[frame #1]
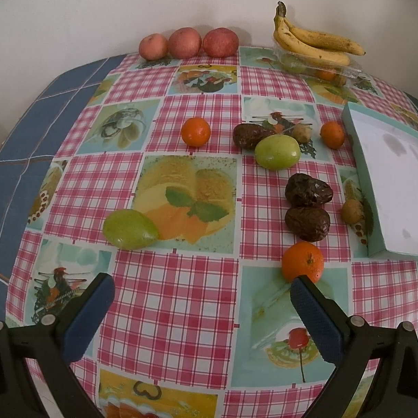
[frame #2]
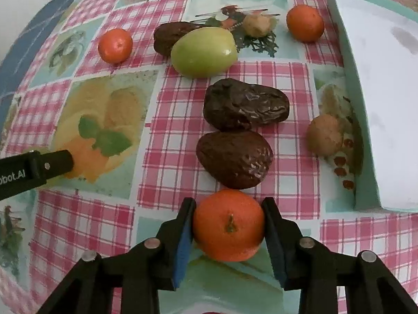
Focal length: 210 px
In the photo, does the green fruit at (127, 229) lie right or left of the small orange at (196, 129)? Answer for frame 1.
left

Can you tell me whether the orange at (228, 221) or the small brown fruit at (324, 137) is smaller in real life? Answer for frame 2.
small brown fruit

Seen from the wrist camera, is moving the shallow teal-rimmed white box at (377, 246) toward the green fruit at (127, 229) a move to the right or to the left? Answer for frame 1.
left

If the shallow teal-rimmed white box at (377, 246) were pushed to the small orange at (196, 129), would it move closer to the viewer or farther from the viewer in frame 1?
farther

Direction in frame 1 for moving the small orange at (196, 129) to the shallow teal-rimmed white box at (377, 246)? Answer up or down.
down

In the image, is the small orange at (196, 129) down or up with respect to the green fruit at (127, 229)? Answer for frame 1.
up

